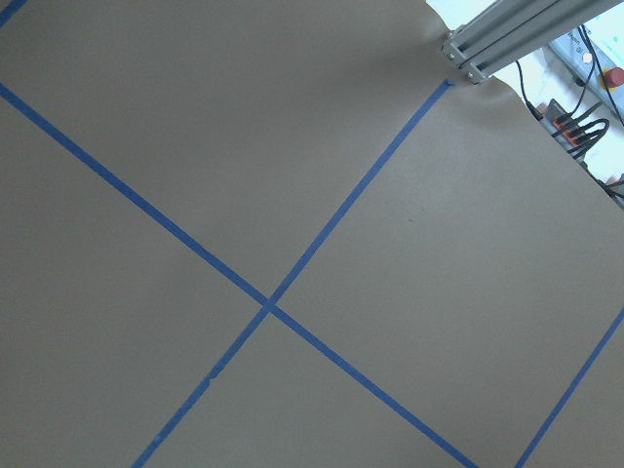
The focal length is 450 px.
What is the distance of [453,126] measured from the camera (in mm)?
564

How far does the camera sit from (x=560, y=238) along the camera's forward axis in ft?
1.968

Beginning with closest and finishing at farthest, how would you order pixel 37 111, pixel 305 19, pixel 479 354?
pixel 37 111 < pixel 305 19 < pixel 479 354

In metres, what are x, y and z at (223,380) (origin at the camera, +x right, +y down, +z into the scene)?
(-0.098, 0.160, 0.502)

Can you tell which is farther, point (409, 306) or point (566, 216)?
point (566, 216)

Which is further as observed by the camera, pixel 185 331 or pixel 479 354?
pixel 479 354

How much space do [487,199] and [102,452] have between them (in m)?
0.530

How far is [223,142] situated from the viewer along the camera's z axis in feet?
1.645

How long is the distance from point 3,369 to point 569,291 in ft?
2.210

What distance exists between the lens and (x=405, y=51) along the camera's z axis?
548mm

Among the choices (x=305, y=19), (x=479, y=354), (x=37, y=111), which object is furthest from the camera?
(x=479, y=354)

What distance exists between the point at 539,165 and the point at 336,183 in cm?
27.6

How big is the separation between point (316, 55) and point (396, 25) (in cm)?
10.8

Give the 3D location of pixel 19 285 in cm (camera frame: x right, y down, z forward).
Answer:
(-29.5, 4.9, 45.6)

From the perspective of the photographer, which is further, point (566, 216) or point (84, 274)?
point (566, 216)

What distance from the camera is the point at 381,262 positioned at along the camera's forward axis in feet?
1.784

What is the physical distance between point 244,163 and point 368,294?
21.0 centimetres

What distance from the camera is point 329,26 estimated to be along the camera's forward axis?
0.527 meters

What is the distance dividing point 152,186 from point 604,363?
62.7 centimetres

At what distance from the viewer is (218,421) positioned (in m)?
0.501

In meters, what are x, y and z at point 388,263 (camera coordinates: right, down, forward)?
(0.092, 0.033, 0.546)

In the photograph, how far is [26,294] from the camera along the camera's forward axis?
457 mm

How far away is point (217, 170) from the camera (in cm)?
50.0
